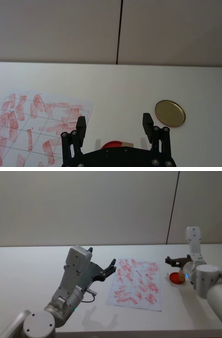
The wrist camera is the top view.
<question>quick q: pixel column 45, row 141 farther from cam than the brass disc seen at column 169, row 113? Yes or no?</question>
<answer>No</answer>
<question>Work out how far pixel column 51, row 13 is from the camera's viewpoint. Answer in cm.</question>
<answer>31.2 centimeters</answer>
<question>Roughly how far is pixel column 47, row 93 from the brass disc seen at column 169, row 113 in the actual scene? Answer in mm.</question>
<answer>284 millimeters</answer>
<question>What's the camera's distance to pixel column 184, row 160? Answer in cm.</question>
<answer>24.5 centimeters</answer>
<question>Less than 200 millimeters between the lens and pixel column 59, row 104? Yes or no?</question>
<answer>No</answer>
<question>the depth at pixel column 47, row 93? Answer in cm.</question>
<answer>32.0 centimeters</answer>
